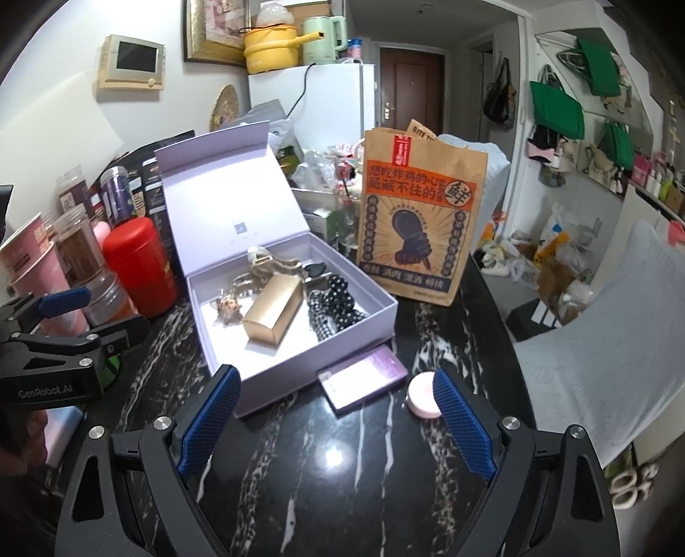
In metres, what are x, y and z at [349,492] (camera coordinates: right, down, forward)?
(0.012, 0.186, 0.193)

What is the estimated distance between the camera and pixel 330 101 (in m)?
0.83

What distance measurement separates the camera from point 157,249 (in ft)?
1.12

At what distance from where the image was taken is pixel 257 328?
314 millimetres

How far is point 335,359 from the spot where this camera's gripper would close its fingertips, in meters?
0.17

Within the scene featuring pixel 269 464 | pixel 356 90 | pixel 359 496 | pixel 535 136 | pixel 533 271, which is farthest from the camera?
pixel 533 271

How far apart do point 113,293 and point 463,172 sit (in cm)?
47.8

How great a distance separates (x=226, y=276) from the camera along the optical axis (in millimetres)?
397

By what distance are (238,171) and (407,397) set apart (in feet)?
1.48

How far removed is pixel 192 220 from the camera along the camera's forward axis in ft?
1.24

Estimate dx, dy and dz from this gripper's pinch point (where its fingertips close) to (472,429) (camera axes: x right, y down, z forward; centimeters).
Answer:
(4.4, 0.9, -5.8)

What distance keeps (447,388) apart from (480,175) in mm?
265

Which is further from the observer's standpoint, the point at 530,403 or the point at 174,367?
the point at 174,367

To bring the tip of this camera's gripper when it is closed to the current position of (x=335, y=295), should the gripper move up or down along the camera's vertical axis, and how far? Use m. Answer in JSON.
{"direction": "up", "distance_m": 0.032}

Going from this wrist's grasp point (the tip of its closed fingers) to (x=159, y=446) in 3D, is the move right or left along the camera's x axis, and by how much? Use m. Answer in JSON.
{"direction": "left", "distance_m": 0.053}

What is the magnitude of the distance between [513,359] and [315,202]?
427 mm

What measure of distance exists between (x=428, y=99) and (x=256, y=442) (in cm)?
407.9

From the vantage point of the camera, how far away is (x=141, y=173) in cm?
36.7

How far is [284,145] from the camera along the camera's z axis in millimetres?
599

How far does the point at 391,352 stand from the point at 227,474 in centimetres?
23.0

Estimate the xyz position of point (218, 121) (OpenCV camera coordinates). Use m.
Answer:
(-0.324, -0.466, 0.555)

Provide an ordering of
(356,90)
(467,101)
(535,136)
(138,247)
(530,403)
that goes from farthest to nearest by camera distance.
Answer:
(467,101)
(535,136)
(356,90)
(138,247)
(530,403)

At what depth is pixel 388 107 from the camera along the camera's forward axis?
2990 millimetres

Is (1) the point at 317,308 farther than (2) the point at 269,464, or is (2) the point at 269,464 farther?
(1) the point at 317,308

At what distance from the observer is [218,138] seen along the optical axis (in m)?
0.39

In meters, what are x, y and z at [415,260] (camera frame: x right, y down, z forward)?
(0.108, -0.044, 0.351)

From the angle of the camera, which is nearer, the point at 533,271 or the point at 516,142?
the point at 516,142
